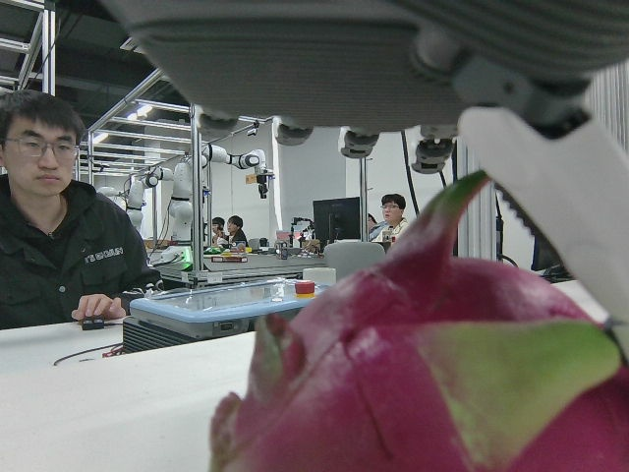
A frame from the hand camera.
[request] Camera-to-fruit at x=423, y=384 range?
[reply] 8.0 cm
